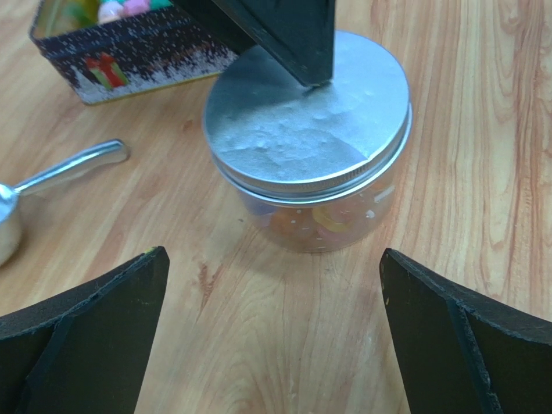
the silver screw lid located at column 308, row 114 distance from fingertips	2 in
